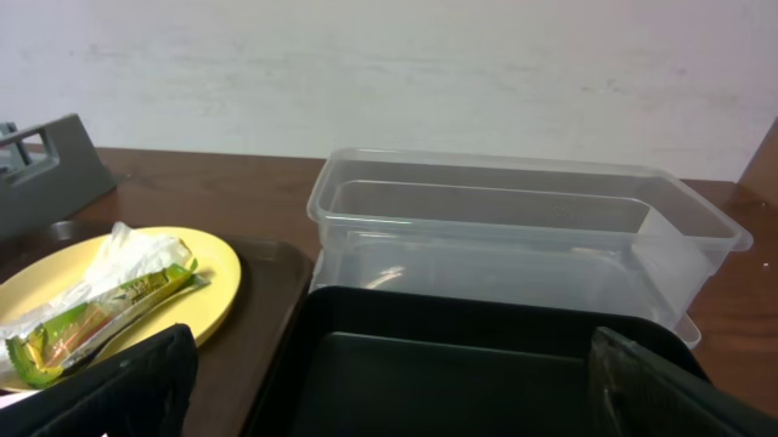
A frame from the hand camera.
Reply with right or left: which side of the plate seen at (216,262) is the black tray seen at (488,363) on in the image?
Options: left | right
Answer: right
In the photo, compared with the plate seen at (216,262), is the black tray seen at (488,363) down or up?
Options: down | up
Answer: down
